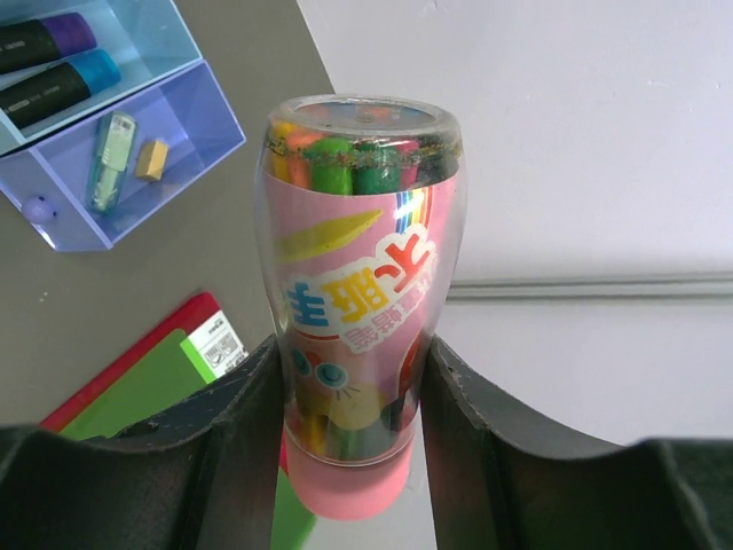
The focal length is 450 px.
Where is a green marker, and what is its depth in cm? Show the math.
Position in the image: (329, 155)
Edges: (328, 192), (330, 136)
Size in the image = √((330 − 328)² + (192 − 136)²) = 56 px
Real size ≈ 1.0 cm
Distance from the camera = focal length × real size / size in the image = 450 × 1.0 / 56 = 8.0 cm
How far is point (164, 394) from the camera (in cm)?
40.1
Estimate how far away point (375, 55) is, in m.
0.587
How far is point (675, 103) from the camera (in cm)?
48.5
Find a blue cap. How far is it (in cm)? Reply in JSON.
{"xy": [95, 65], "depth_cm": 34.8}
